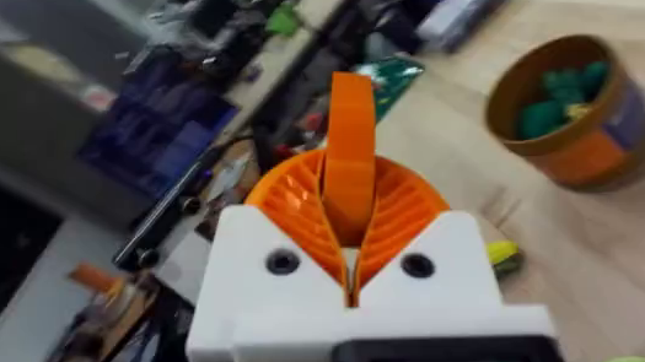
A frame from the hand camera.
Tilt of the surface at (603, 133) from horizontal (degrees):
82°
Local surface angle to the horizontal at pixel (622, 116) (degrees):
84°
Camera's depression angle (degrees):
25°
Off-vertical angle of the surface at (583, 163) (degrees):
8°
